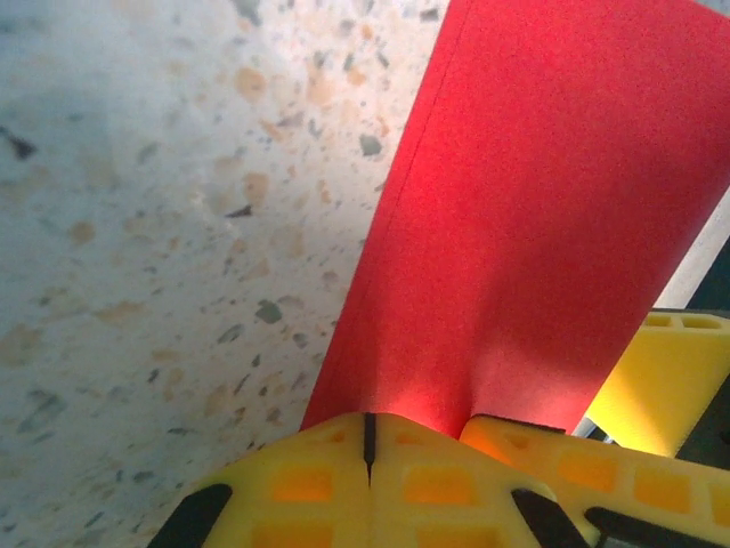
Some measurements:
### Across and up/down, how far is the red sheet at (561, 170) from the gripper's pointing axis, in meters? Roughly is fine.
right 0.03 m, up 0.05 m

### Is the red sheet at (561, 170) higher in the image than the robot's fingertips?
yes

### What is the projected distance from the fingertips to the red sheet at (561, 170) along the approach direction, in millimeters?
~13 mm

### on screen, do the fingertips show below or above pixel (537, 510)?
above

